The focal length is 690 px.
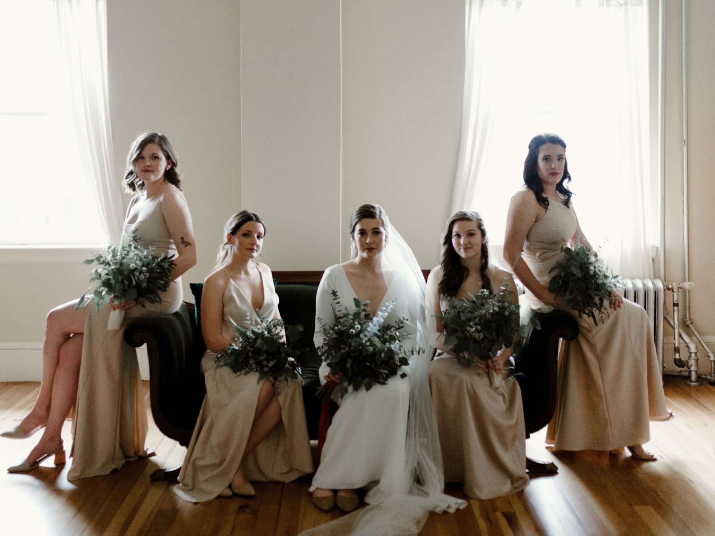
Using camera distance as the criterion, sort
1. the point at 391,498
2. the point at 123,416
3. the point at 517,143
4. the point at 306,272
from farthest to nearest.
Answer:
the point at 517,143 > the point at 306,272 > the point at 123,416 > the point at 391,498

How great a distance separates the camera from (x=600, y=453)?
379cm

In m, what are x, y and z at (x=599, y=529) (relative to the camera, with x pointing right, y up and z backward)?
(1.02, -1.10, -2.91)

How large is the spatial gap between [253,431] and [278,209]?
5.70ft

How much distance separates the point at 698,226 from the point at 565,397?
2.34 meters

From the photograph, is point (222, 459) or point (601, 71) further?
point (601, 71)

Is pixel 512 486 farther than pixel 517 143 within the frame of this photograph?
No

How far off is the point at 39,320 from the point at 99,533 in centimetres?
287

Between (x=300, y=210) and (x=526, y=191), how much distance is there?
155 centimetres

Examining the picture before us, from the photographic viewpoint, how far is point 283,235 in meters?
4.64

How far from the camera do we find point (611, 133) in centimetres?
518

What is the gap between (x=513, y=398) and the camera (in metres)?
3.45

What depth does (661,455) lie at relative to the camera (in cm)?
376

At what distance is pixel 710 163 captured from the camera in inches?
205

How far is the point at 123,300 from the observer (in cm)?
345

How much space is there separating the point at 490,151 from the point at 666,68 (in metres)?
1.46

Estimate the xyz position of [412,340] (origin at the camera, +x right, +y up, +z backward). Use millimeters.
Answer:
(284, -373, -3551)

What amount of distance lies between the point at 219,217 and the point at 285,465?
2.32 m

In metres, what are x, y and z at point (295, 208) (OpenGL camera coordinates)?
(-0.42, 0.40, -4.63)

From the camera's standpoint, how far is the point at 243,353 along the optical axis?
3.38 meters

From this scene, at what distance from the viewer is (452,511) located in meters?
3.08

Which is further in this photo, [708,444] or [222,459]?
[708,444]

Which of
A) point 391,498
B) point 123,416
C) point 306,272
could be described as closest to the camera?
point 391,498
